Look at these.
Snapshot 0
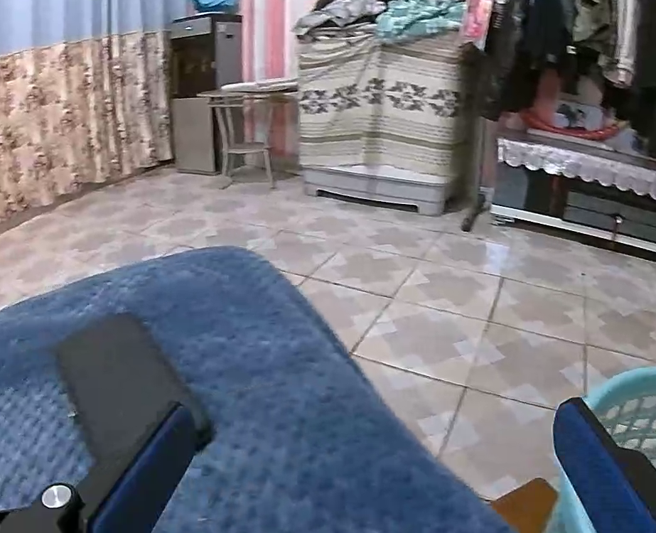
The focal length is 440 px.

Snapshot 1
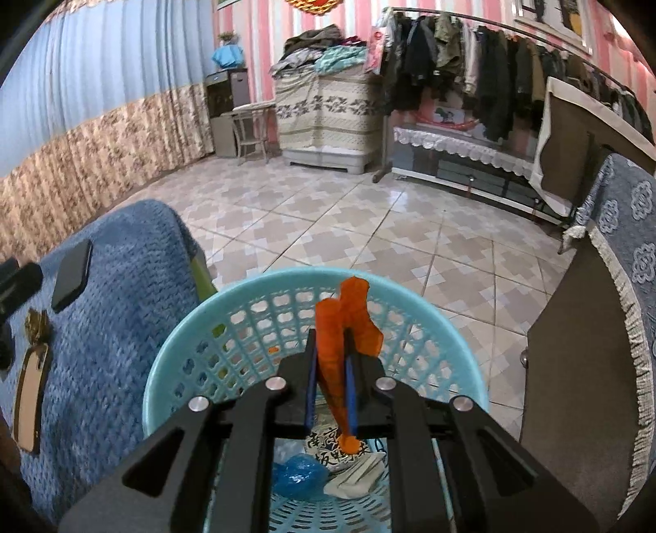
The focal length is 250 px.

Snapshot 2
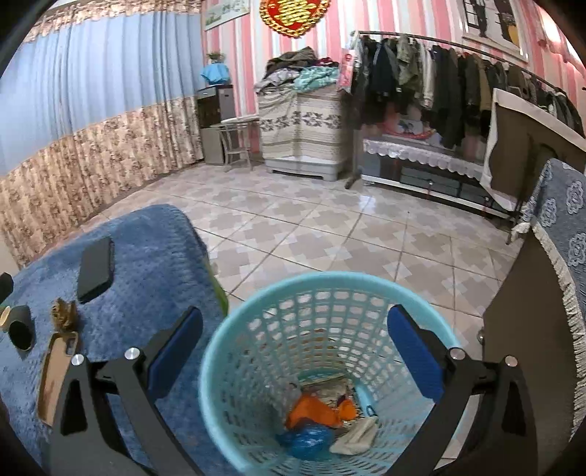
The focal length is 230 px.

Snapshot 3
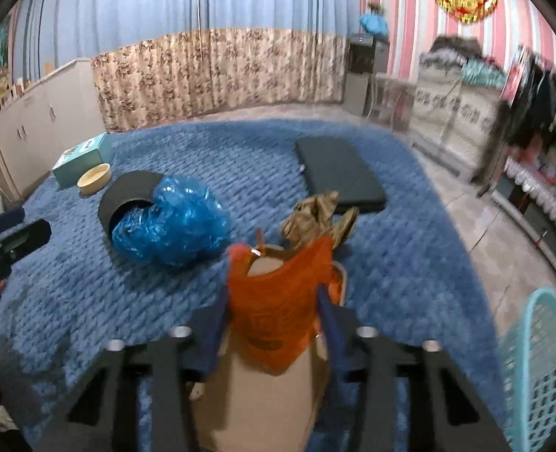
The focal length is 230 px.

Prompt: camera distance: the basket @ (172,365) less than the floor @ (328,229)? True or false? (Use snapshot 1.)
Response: true

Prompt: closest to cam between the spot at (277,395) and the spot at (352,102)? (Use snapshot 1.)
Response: The spot at (277,395) is in front.

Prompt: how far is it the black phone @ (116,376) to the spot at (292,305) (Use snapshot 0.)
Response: Somewhere around 17cm.

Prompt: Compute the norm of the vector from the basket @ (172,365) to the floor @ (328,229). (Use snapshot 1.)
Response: ~111cm

